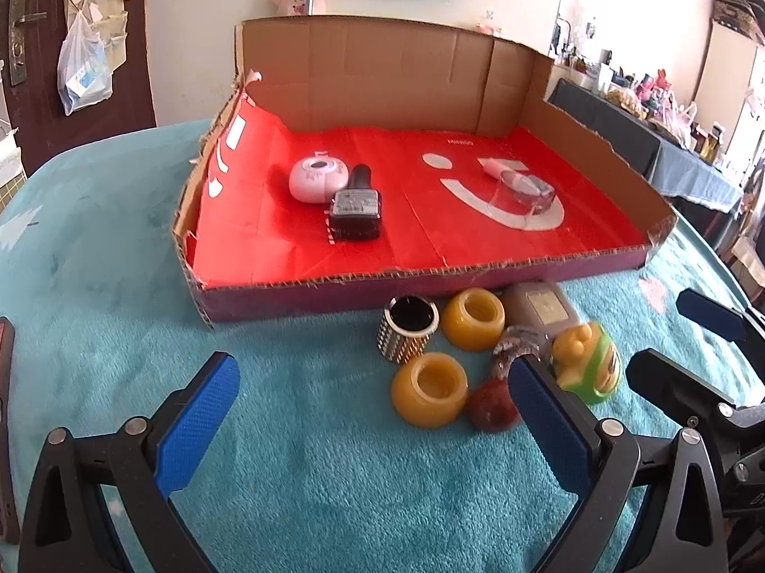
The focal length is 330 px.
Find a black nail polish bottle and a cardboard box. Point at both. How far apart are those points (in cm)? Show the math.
Black nail polish bottle: at (355, 207), depth ≈ 21.2 cm
Cardboard box: at (328, 71), depth ≈ 30.7 cm
Gap across the image ≈ 17.4 cm
Depth gap = 30.7 - 21.2 = 9.5 cm
Straight-line distance = √(gap across the image² + depth gap²) = √(17.4² + 9.5²) = 19.8 cm
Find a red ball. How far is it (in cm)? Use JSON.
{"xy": [491, 409], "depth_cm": 12.9}
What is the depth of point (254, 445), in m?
0.12
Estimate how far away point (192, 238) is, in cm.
12.5
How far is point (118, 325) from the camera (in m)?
0.15
